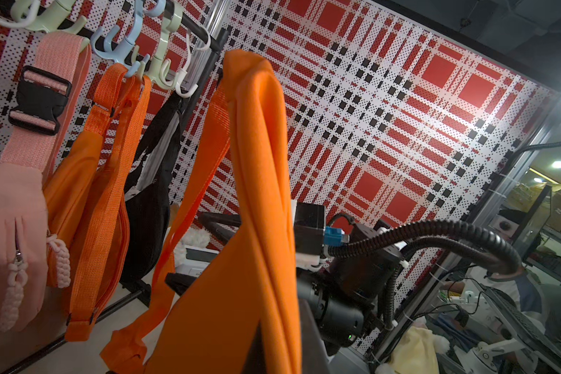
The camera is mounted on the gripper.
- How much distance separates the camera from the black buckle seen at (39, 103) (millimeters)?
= 281
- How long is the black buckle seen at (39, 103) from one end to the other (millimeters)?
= 67
